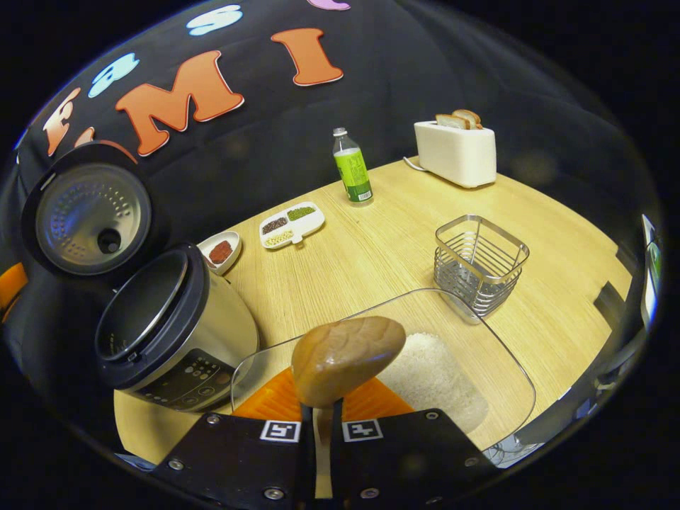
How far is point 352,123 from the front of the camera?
589 mm

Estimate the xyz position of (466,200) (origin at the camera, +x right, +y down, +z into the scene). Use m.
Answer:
(0.278, -0.134, 0.429)

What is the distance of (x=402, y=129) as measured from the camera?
64.3 cm

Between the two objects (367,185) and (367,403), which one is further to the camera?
(367,185)

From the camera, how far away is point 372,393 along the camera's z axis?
0.095 meters

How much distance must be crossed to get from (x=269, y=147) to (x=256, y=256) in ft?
1.207

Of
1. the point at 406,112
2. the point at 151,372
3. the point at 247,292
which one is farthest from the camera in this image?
the point at 406,112

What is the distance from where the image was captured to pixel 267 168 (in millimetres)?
607

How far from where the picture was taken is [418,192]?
0.502m

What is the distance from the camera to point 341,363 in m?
0.074

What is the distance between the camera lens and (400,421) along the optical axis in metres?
0.065

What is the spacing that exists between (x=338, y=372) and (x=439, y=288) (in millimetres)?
240

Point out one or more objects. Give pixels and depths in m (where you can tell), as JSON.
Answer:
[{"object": "spoon", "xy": [347, 358], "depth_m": 0.075}, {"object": "clear tray", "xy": [501, 354]}, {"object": "table", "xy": [374, 255], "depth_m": 0.377}, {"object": "open rice cooker", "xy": [176, 333], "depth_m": 0.142}, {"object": "basket", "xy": [479, 263]}]

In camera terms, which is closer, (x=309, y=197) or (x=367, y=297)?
(x=367, y=297)

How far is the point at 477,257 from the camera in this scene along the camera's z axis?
0.948 feet

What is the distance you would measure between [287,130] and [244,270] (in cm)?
46.0

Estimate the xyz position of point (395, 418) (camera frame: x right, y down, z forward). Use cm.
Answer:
(2.5, 7.4, 6.6)

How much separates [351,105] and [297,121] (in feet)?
0.581
